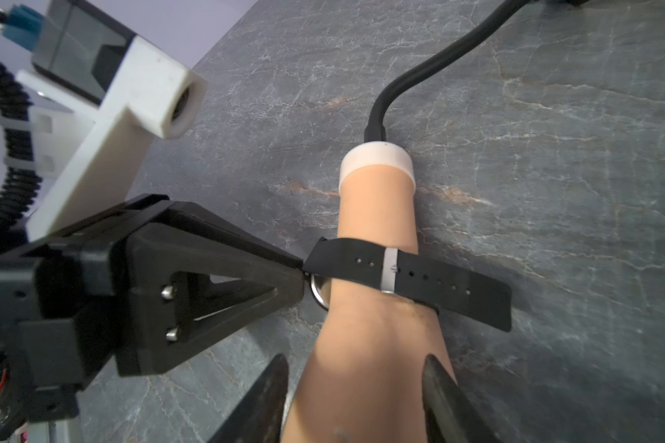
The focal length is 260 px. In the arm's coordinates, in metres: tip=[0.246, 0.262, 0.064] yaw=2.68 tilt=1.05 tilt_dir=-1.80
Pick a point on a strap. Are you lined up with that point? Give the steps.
Strap: at (434, 283)
Going straight down, the gripper lands at: (354, 372)
Offset right in the picture ≈ 0.032 m
Offset up in the picture ≈ 0.030 m
Picture right, in the arm's axes = (cos(yaw), sin(yaw)) = (cos(2.68), sin(2.68)) = (-0.895, 0.445)
Picture up, in the arm's axes = (-sin(yaw), cos(yaw)) = (-0.445, -0.895)
Move = offset right × picture right + offset up × picture up = 0.032 × (-0.895, 0.445) + 0.030 × (-0.445, -0.895) = (-0.042, -0.013) m
Target = tip + move = (0.246, 0.262) + (-0.042, -0.013) = (0.204, 0.249) m
Distance to move = √((-0.042)² + (-0.013)²) = 0.044 m
Lined up (within 0.02 m)? 0.044 ≥ 0.02, so no
